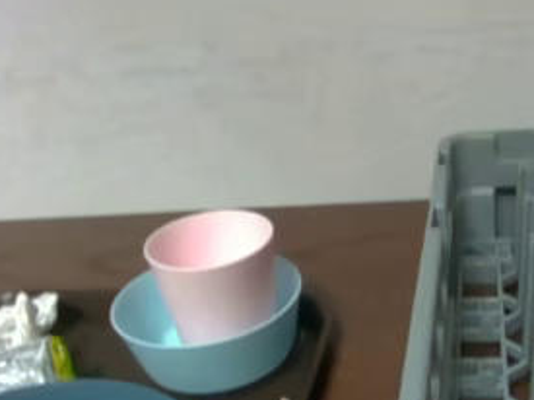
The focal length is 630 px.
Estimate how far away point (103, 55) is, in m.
0.575
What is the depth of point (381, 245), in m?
0.535
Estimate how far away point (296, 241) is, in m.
0.559
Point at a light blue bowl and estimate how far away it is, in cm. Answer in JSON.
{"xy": [204, 367], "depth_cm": 36.1}
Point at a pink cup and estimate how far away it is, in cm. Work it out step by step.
Position in the image: (200, 280)
Edge pixels: (162, 291), (275, 254)
Size in the image = √((275 - 162)² + (291 - 254)²) = 119 px
True size ≈ 6.6 cm
Distance from the camera = focal length × true size / size in the image = 630 × 6.6 / 119 = 34.9 cm
